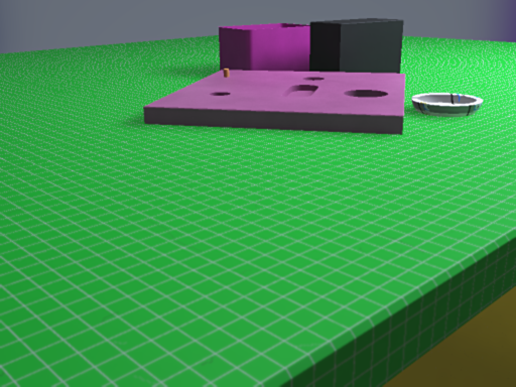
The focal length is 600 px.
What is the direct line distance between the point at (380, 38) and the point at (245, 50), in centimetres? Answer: 15 cm.
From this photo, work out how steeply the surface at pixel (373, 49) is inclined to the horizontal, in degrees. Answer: 90 degrees.
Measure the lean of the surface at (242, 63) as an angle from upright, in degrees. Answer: 0 degrees.
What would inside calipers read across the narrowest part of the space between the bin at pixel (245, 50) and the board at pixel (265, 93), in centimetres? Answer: 4 cm.
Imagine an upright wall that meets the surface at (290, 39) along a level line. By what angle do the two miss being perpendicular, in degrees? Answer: 90 degrees.
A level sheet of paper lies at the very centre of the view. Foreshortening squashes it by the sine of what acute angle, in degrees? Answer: 19 degrees.
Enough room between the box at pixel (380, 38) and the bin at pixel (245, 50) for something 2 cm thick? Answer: Yes.
